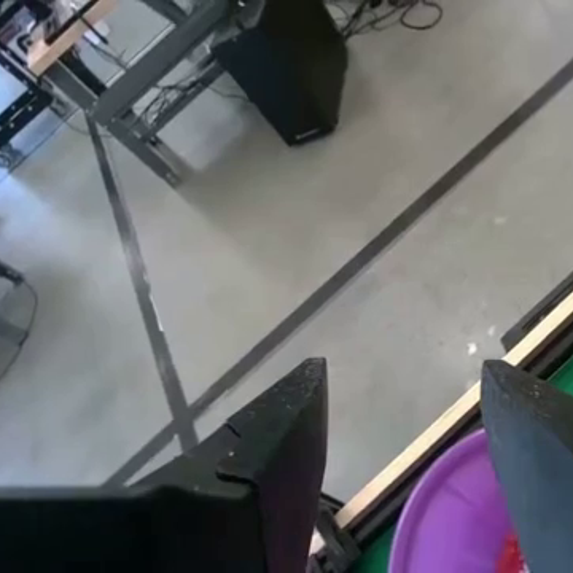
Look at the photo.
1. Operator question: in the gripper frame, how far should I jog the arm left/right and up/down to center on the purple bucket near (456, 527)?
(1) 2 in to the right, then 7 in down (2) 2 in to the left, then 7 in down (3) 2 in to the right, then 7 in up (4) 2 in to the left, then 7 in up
1
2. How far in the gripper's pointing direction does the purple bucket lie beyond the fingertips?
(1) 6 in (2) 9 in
1
